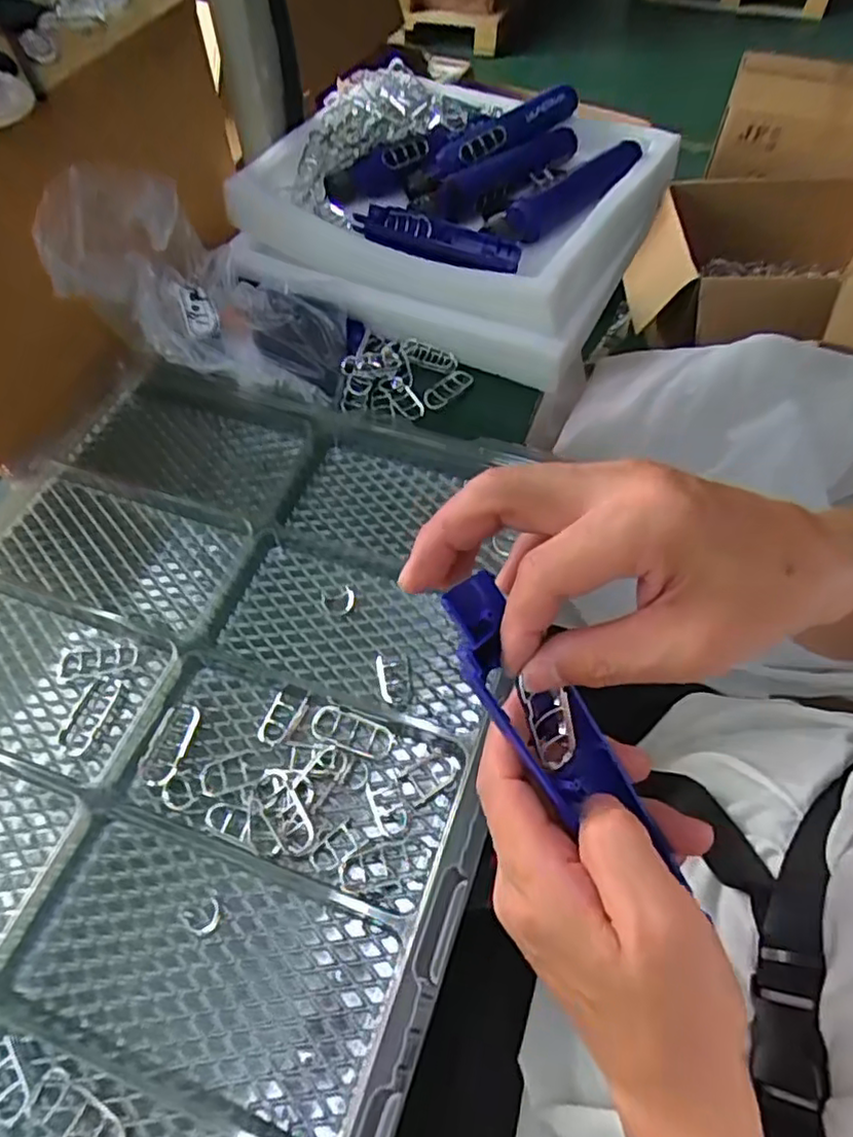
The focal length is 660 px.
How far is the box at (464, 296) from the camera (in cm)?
65.0
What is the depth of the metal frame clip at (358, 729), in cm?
41.7
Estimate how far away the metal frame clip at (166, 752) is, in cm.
41.8
